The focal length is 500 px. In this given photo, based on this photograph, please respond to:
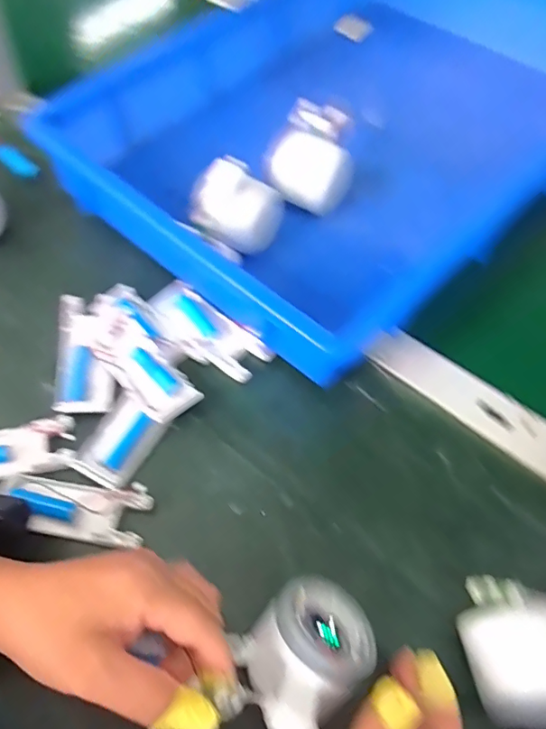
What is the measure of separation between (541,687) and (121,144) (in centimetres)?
55.6

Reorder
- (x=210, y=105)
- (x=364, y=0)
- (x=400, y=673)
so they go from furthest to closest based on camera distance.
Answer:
1. (x=364, y=0)
2. (x=210, y=105)
3. (x=400, y=673)

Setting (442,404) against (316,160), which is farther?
(316,160)

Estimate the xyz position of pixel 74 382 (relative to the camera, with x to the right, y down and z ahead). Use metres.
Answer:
(-0.161, 0.016, 0.390)

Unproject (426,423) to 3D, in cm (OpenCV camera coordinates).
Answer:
(11.8, 5.0, 40.7)

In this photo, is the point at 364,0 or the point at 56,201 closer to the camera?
the point at 56,201

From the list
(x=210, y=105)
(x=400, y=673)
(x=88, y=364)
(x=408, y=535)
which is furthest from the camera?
(x=210, y=105)

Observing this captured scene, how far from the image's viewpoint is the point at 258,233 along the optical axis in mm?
458

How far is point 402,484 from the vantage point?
376 millimetres

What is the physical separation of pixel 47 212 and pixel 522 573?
0.498 m

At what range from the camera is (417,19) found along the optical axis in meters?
0.709

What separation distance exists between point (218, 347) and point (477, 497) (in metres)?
0.228

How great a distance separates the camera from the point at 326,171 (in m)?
0.477

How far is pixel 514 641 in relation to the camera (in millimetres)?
281

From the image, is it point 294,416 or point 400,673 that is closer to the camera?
point 400,673

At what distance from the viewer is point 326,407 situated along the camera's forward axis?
1.362 feet

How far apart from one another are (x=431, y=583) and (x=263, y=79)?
0.585 m

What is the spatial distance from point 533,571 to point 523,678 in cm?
8.5

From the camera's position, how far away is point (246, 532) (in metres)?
0.344

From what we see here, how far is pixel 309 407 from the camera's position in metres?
0.414

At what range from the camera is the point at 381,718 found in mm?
223

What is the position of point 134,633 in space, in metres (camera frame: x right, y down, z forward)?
(-0.064, 0.126, 0.212)

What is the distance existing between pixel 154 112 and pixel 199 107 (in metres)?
0.066
